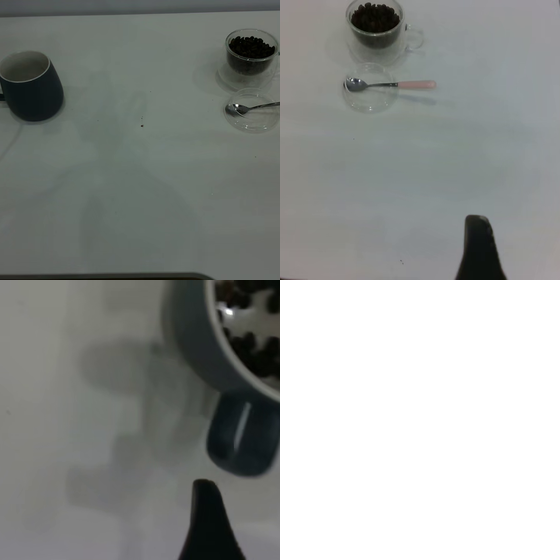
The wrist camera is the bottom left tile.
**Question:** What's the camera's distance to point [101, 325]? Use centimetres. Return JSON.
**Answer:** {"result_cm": 20.3}

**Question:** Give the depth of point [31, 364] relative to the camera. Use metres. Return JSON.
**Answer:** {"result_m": 0.208}

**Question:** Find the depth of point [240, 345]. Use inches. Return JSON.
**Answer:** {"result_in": 8.2}

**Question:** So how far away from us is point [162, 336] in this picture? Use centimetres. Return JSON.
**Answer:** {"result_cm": 20.4}

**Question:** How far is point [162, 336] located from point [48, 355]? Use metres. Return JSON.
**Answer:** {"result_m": 0.066}

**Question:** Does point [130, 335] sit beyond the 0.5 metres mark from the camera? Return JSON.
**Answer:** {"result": false}

